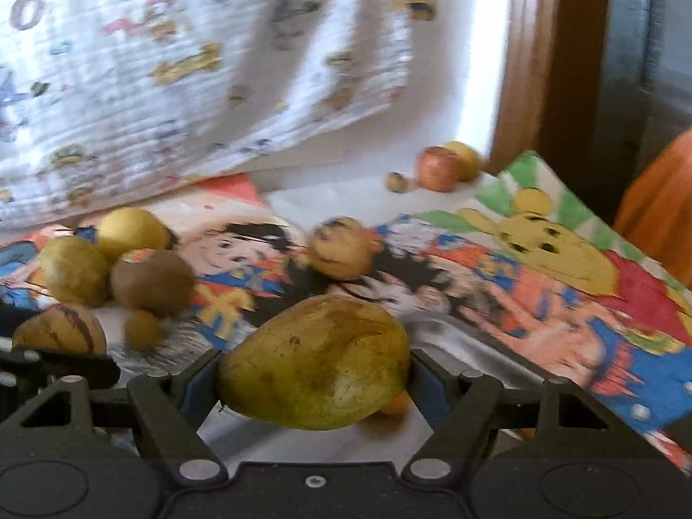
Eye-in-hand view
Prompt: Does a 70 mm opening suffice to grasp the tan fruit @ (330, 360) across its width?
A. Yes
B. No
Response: A

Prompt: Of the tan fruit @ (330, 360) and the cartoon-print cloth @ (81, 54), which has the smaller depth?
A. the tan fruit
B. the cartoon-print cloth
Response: A

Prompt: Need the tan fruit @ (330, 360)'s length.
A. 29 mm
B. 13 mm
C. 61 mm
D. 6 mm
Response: C

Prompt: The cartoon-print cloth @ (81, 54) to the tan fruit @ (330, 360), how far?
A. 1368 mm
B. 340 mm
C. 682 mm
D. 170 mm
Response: B

